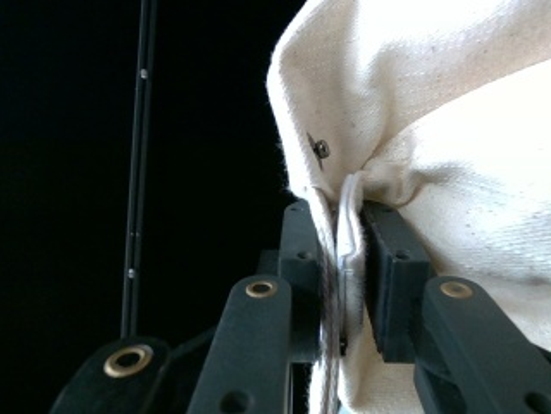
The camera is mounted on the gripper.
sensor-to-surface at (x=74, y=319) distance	41.0 in
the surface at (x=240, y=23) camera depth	42.5 in
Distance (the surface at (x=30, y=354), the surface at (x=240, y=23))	41.7 in
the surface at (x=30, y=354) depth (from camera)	40.1 in
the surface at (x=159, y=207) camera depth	41.8 in
